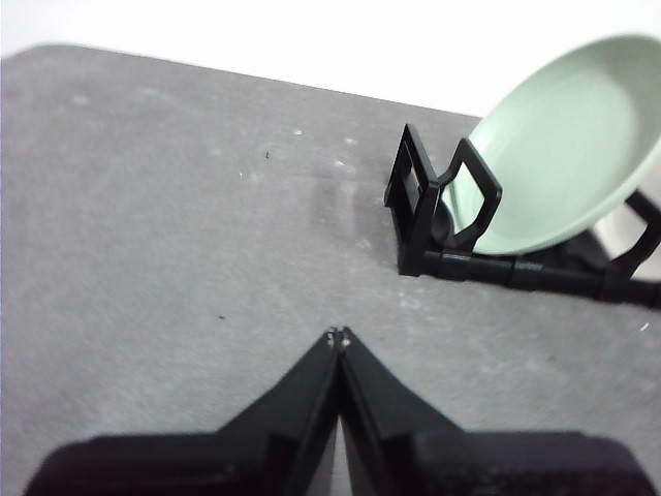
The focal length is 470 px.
The distance from the camera to pixel <135, 323> is 27.3 cm.
The estimated depth of pixel <404, 200> from the camera is 39.2 cm.
The distance between the lens and pixel <566, 38> is 68.1 cm.
Pixel <87, 344> and pixel <309, 198> are 22.8 cm apart.
Pixel <566, 38> and pixel <404, 200> are 47.8 cm apart.
The camera sees pixel <256, 327> at a depth of 28.9 cm.
The distance of pixel <256, 327> from pixel <13, 264> is about 15.7 cm.
